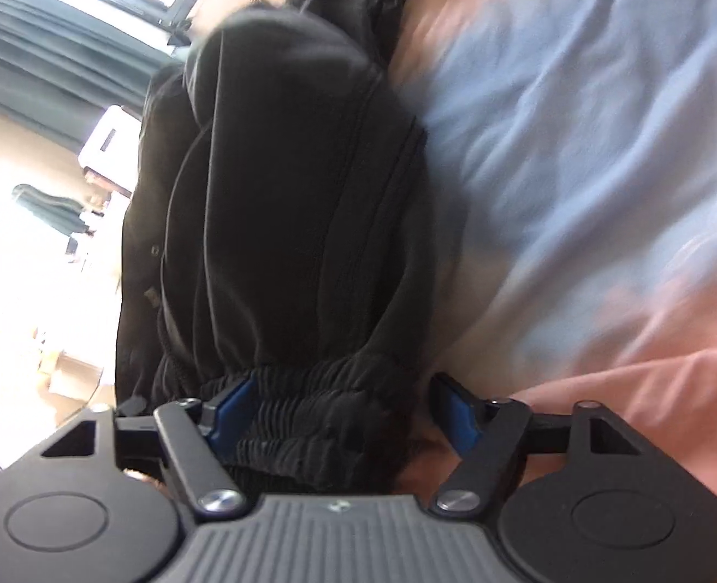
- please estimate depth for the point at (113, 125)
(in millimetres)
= 1159
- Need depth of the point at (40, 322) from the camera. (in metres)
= 1.166
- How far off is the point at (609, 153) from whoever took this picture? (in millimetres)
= 136
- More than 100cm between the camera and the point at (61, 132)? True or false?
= true
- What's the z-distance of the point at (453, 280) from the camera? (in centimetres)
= 17.8
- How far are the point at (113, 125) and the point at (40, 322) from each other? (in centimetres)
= 76.9
